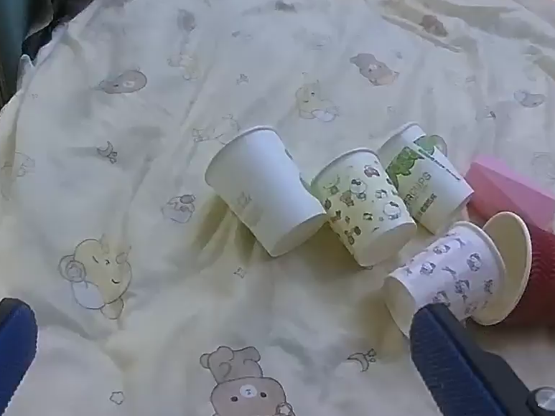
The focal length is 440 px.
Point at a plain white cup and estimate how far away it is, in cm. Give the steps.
Position in the image: (266, 192)
Opposite edges: (238, 216), (296, 165)
Size in the image = √((296 - 238)² + (216 - 165)²) = 77 px
Real size ≈ 5.8 cm
Depth = focal length × real size / size in the image = 440 × 5.8 / 77 = 33.1 cm
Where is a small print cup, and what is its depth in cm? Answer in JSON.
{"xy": [446, 275], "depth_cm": 26.2}
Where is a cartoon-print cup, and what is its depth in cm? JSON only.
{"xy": [363, 206], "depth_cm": 31.2}
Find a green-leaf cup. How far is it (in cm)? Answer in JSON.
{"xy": [424, 178], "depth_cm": 34.2}
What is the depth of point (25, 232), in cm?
29.7
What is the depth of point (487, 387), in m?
0.066
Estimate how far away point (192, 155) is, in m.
0.418
